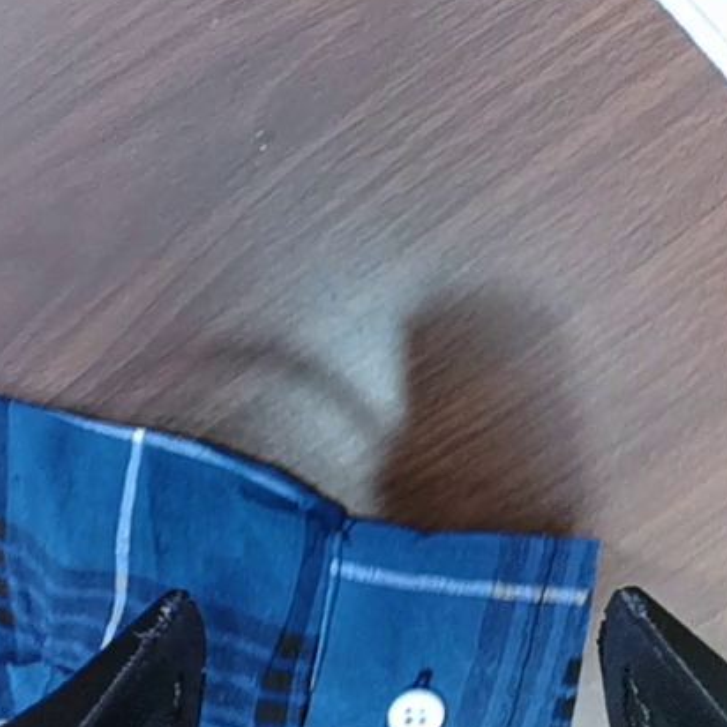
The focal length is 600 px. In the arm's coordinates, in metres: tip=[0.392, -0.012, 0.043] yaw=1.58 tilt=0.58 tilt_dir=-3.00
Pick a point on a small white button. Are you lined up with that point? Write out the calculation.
Small white button: at (417, 713)
Spot straight below the gripper: (413, 591)
Offset right in the picture ≈ 0.001 m
Offset up in the picture ≈ -0.031 m
Picture right, in the arm's axes = (cos(yaw), sin(yaw)) = (cos(1.58), sin(1.58)) = (-0.009, 1.000)
Picture up, in the arm's axes = (-sin(yaw), cos(yaw)) = (-1.000, -0.009)
Move = offset right × picture right + offset up × picture up = 0.001 × (-0.009, 1.000) + (-0.031) × (-1.000, -0.009) = (0.031, 0.001) m
New position = tip + move = (0.392, -0.012) + (0.031, 0.001) = (0.423, -0.011) m
Distance to move = √(0.031² + 0.001²) = 0.031 m
Lined up (within 0.02 m)? 0.031 ≥ 0.02, so no
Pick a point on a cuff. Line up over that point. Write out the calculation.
Cuff: at (456, 625)
Spot straight below the gripper: (413, 591)
Offset right in the picture ≈ 0.009 m
Offset up in the picture ≈ -0.008 m
Picture right, in the arm's axes = (cos(yaw), sin(yaw)) = (cos(1.58), sin(1.58)) = (-0.009, 1.000)
Picture up, in the arm's axes = (-sin(yaw), cos(yaw)) = (-1.000, -0.009)
Move = offset right × picture right + offset up × picture up = 0.009 × (-0.009, 1.000) + (-0.008) × (-1.000, -0.009) = (0.008, 0.009) m
New position = tip + move = (0.392, -0.012) + (0.008, 0.009) = (0.400, -0.003) m
Distance to move = √(0.008² + 0.009²) = 0.012 m
Already lined up (within 0.02 m)? 0.012 < 0.02, so yes
